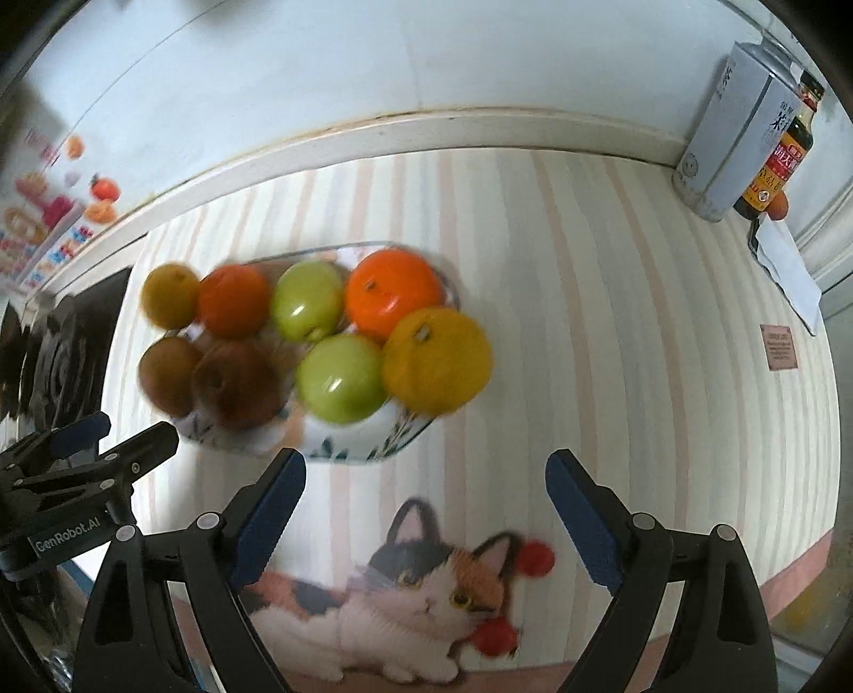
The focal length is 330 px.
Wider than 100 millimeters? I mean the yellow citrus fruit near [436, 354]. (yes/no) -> No
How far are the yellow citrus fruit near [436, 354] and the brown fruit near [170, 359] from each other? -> 205 millimeters
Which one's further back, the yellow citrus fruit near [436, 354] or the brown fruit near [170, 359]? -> The brown fruit
